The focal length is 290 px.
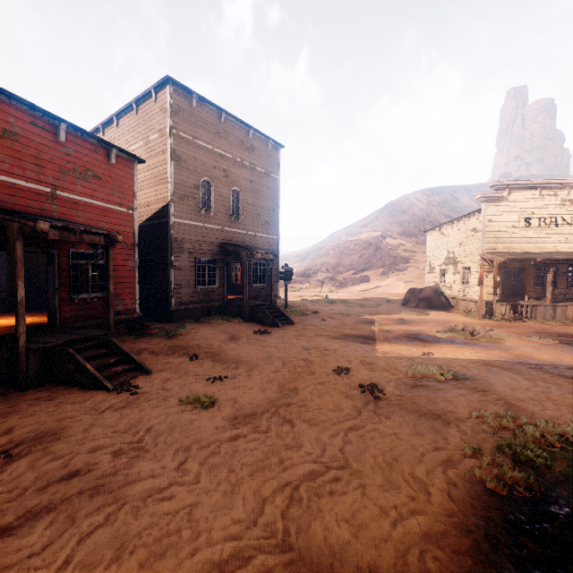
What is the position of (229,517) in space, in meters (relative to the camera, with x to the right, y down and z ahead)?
(-0.60, 2.43, 3.01)

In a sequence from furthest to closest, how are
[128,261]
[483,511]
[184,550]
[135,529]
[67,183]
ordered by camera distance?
1. [128,261]
2. [67,183]
3. [483,511]
4. [135,529]
5. [184,550]

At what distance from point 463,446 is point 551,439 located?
150cm

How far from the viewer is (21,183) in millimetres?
7672

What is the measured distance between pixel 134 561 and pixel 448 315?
2051 cm

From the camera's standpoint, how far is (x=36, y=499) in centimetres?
325

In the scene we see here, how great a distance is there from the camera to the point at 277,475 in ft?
12.0

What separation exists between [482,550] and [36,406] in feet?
23.7

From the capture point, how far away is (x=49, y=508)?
314 centimetres

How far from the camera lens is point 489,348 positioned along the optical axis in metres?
10.1

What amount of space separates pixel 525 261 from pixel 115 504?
2183 centimetres

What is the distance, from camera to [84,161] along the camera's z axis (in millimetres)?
9344

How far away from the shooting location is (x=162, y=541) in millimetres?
2764

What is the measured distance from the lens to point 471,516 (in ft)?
10.3

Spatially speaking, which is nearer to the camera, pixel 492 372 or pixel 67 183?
pixel 492 372

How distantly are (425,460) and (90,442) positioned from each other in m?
4.88

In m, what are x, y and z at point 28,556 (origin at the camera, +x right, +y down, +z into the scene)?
(-2.36, 2.46, 2.61)

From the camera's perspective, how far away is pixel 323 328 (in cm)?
1381

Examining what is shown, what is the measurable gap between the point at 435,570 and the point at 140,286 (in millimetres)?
15164

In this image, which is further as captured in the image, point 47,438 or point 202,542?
point 47,438

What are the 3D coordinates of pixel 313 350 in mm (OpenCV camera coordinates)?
(926, 2172, 9719)

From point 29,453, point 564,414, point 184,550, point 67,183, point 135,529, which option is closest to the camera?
point 184,550

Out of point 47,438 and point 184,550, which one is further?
point 47,438
